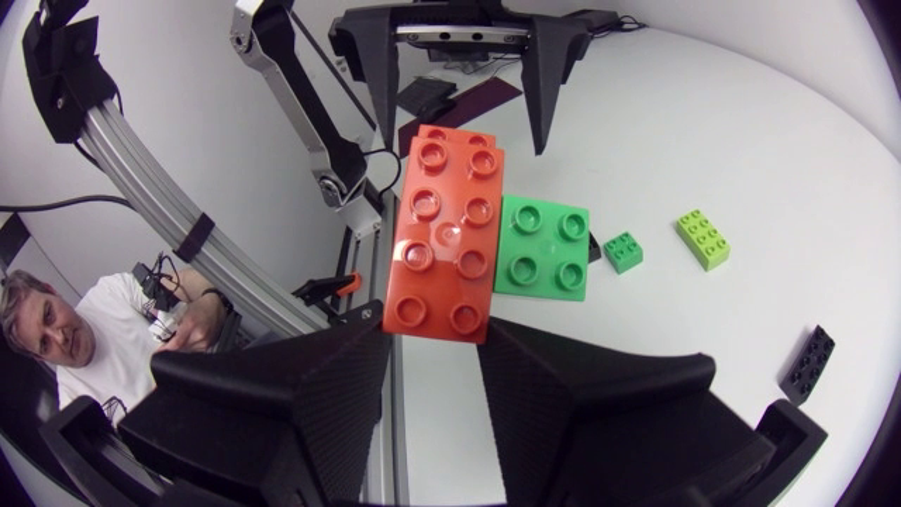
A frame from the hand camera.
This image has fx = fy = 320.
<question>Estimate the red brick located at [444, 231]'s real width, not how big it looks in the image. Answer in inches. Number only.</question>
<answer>1.2</answer>
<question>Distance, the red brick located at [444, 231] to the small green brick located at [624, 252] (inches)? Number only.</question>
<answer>10.1</answer>
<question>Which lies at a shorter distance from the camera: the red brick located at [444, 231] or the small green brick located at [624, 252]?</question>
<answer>red brick</answer>
